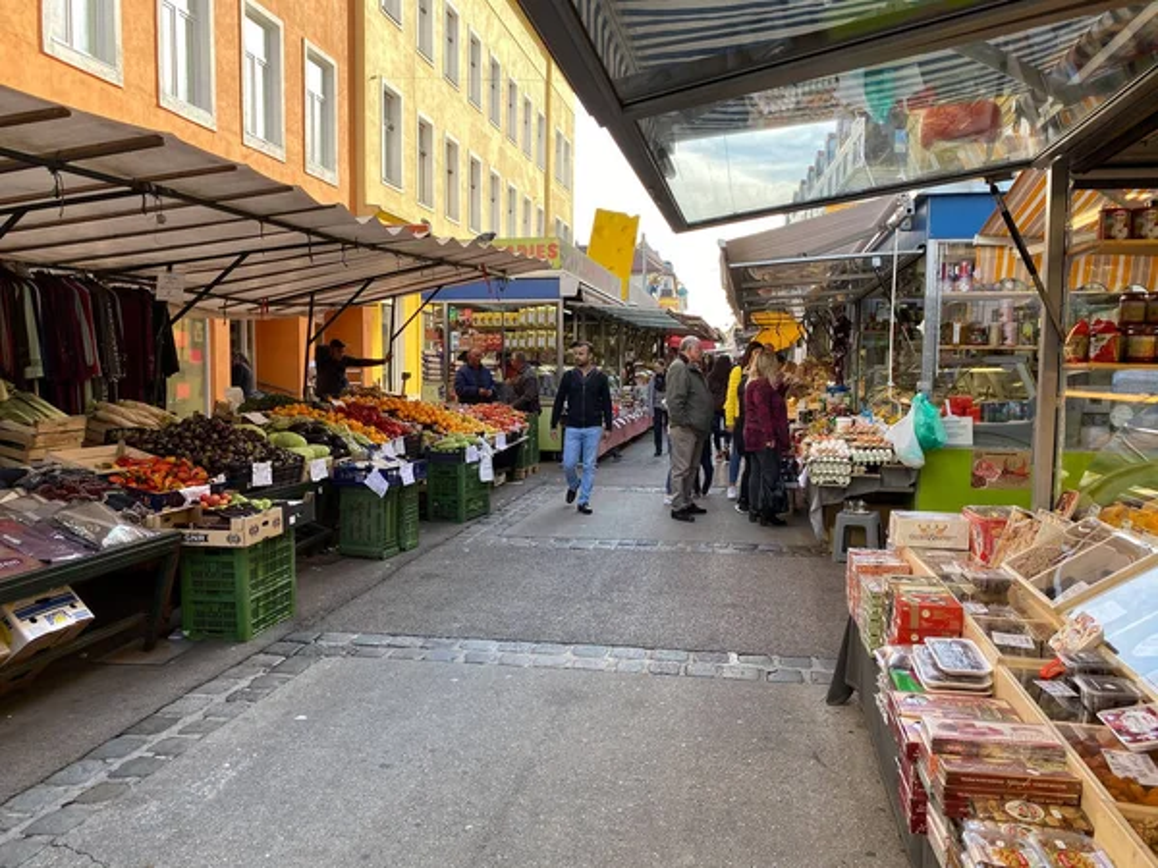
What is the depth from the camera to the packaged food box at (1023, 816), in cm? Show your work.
Edge pixels: (969, 806), (1090, 822)
Physical size across the view ≈ 32.1 cm
Apparent size = sqrt((1090 - 969)^2 + (822 - 806)^2) = 122 px
Focal length ≈ 860 px
Distance from the camera = focal length * physical size / apparent size = 860 * 32.1 / 122 = 226.3 cm
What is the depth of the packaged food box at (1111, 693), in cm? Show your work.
Edge pixels: (1081, 702), (1139, 690)
Physical size across the view ≈ 17.9 cm
Apparent size = sqrt((1139 - 1081)^2 + (702 - 690)^2) = 59 px
Distance from the camera = focal length * physical size / apparent size = 860 * 17.9 / 59 = 260.9 cm
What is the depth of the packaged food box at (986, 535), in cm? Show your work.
Edge pixels: (986, 505), (986, 563)
Physical size across the view ≈ 30.4 cm
Apparent size = 563 - 505 = 58 px
Distance from the camera = focal length * physical size / apparent size = 860 * 30.4 / 58 = 450.8 cm
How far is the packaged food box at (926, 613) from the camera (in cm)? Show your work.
Edge pixels: (890, 616), (963, 616)
Physical size across the view ≈ 29.4 cm
Apparent size = 963 - 890 = 73 px
Distance from the camera = focal length * physical size / apparent size = 860 * 29.4 / 73 = 346.4 cm
